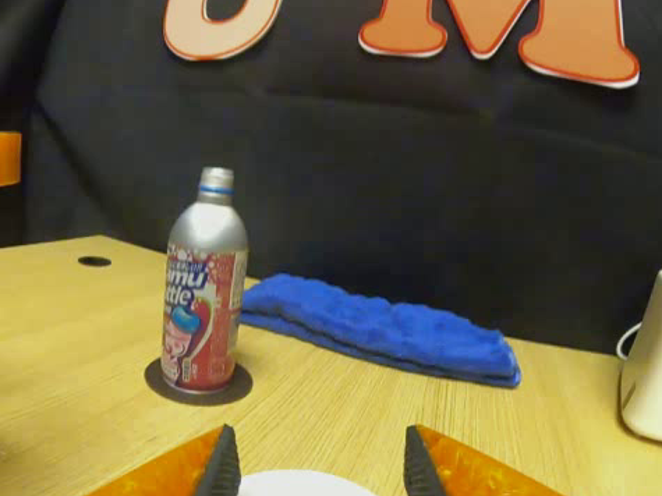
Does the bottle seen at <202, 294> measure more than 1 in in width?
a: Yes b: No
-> a
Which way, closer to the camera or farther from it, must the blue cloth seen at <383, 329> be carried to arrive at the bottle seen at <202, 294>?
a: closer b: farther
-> a
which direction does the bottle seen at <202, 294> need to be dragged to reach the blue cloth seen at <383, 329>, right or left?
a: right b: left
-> a
